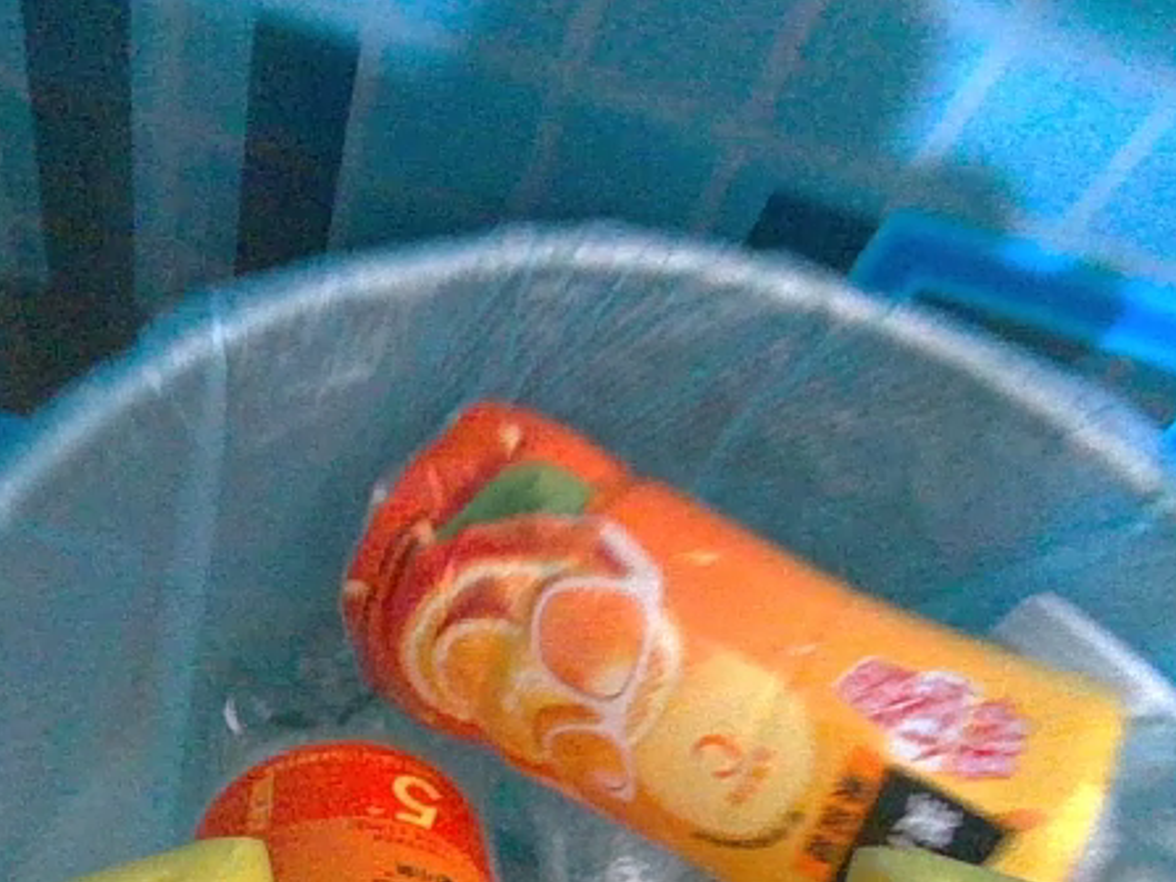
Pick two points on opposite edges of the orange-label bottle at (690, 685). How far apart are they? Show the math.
Physical size ≈ 12.5 cm
Edge pixels: (367, 528), (1074, 873)
Size in pixels = √((1074 − 367)² + (873 − 528)²) = 787 px
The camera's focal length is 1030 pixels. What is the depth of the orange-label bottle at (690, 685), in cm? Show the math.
Distance = focal length × physical size ÷ size in pixels = 1030 × 12.5 ÷ 787 = 16.4 cm
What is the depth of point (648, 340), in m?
0.20
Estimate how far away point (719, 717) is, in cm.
15.8
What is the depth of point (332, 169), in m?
0.22
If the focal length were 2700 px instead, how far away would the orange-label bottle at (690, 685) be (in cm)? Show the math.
Distance = focal length × physical size ÷ size in pixels = 2700 × 12.5 ÷ 787 = 42.9 cm
